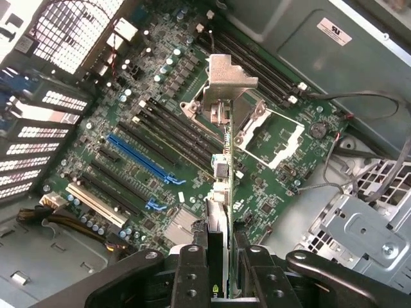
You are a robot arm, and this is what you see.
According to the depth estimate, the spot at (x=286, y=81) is 12.7 inches from the camera.
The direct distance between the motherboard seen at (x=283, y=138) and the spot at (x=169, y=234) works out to 7.7 inches.
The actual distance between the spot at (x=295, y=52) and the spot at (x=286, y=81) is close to 1.7 inches.
